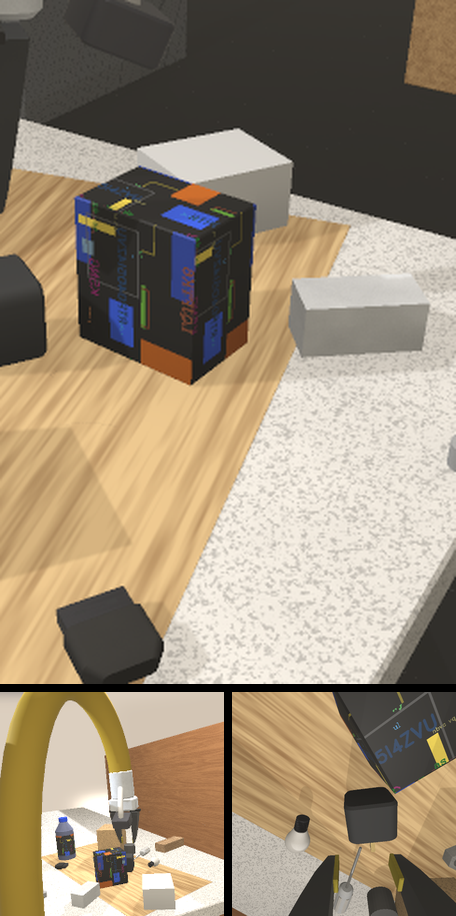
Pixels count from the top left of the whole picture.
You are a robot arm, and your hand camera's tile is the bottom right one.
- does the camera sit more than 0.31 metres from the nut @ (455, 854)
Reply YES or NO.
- NO.
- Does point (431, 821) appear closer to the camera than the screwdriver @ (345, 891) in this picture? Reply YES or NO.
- YES.
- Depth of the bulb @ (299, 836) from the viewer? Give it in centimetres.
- Somewhere near 14.9 centimetres.
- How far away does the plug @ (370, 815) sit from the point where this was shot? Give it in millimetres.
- The depth is 112 millimetres.
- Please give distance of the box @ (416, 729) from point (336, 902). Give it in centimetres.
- I'd say 21.9 centimetres.
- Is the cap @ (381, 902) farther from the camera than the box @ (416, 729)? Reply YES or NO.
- YES.
